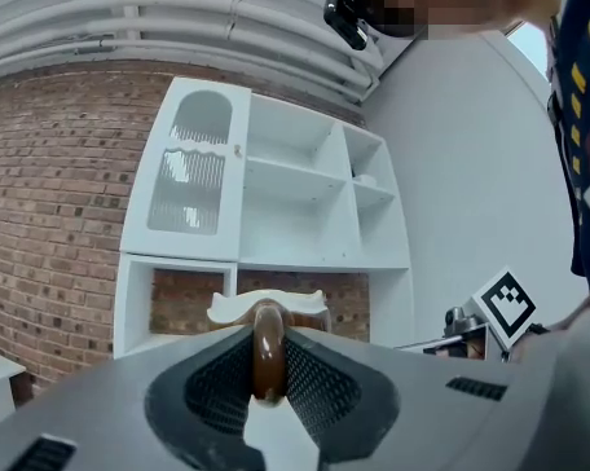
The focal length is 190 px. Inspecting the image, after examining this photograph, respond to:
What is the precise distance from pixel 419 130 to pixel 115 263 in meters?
1.82

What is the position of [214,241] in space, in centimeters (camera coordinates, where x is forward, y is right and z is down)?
(46.5, -20.3, 1.5)

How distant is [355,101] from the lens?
1.47 metres

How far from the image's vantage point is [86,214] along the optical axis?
54.7 cm

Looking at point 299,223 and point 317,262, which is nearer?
point 317,262

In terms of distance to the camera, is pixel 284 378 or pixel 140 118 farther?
pixel 140 118

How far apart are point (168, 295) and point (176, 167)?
496 millimetres

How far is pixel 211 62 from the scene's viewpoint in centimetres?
98.1

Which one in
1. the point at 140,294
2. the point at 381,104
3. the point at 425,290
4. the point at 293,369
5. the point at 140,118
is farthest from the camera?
the point at 381,104

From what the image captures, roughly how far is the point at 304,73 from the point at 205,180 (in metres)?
1.20

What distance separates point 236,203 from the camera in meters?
0.51

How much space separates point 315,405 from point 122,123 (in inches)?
49.16

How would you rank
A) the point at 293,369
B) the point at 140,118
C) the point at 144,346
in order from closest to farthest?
the point at 293,369
the point at 144,346
the point at 140,118

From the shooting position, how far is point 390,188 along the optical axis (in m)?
0.89

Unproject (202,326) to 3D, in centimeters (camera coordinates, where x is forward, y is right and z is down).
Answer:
(68.1, -36.0, 36.8)

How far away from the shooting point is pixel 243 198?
31.39 inches

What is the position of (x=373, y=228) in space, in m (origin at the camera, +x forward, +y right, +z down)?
(0.961, 0.392, -0.035)

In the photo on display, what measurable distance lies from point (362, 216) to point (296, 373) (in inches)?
39.74

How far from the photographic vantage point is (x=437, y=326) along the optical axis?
94.1 cm

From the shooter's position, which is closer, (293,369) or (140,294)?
(293,369)

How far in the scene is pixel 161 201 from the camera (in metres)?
0.43

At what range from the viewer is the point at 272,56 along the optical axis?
997 millimetres

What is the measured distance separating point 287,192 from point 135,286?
647mm
